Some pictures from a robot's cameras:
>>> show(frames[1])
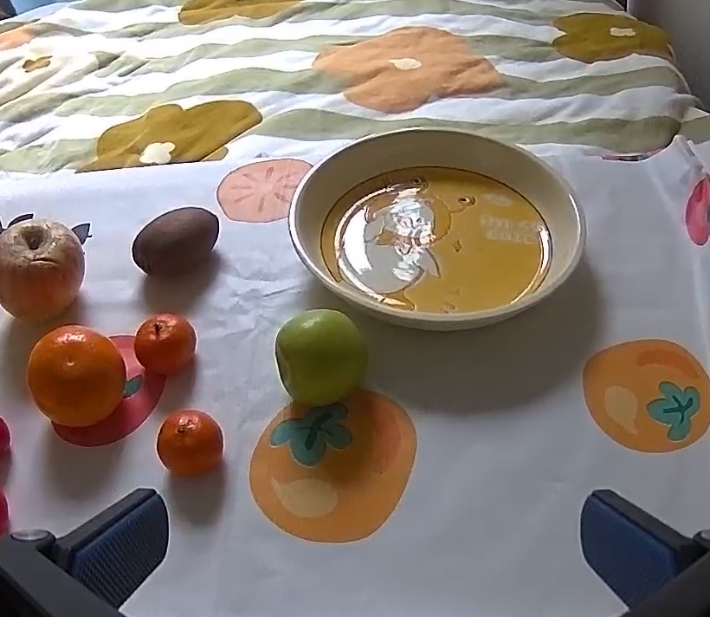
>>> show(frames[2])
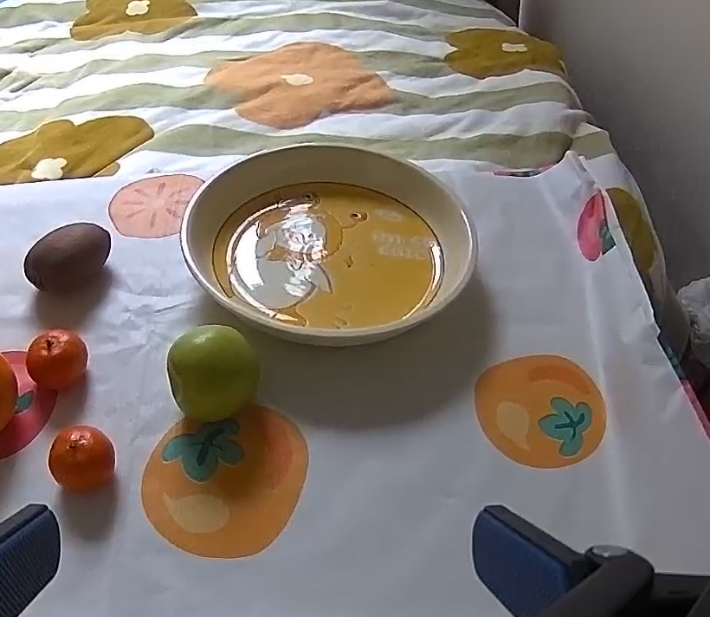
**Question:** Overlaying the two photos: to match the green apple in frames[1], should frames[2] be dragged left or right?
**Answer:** right

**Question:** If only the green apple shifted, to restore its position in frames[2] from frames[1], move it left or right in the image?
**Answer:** left

